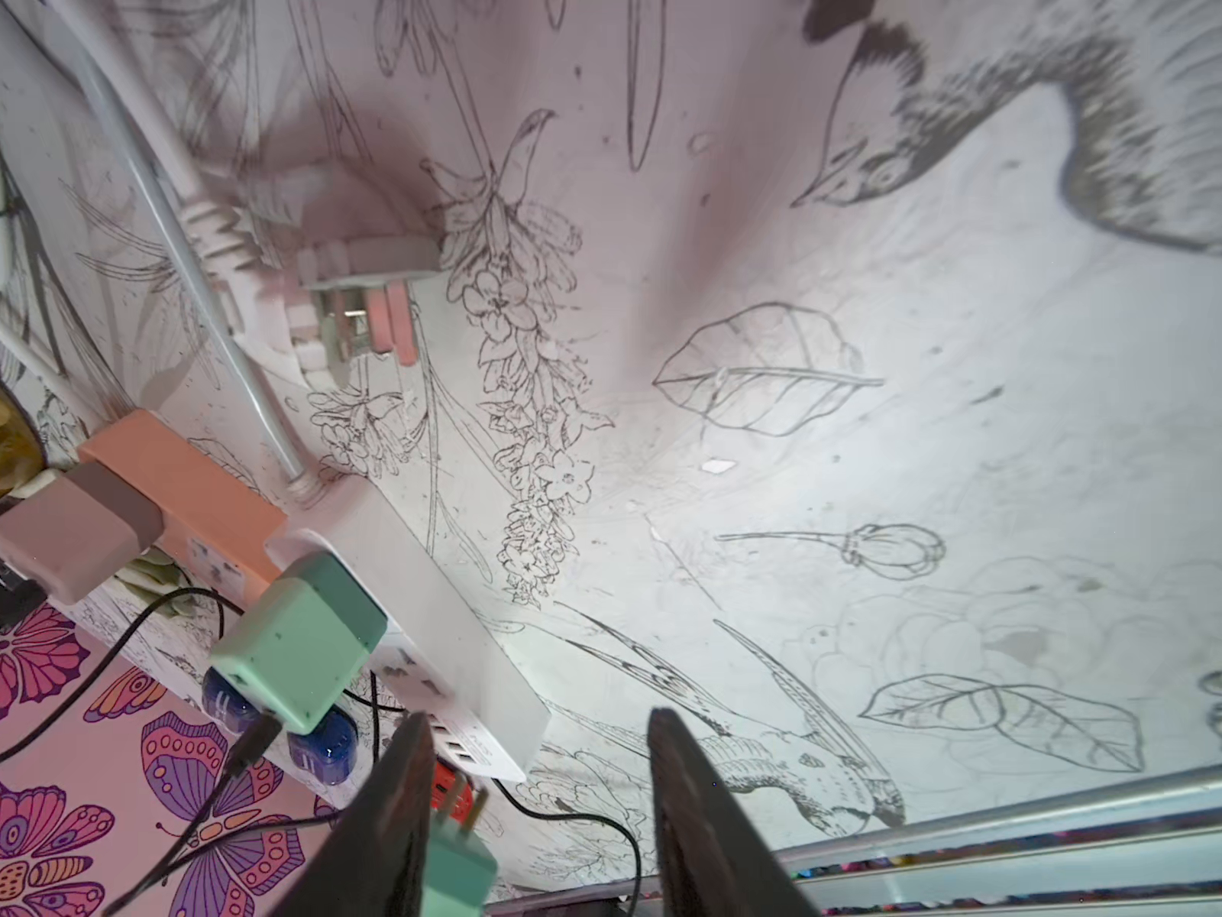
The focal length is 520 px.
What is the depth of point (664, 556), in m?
0.17
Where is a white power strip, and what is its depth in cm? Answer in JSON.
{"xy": [448, 673], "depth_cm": 21.9}
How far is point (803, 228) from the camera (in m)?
0.10
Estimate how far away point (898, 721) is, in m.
0.17
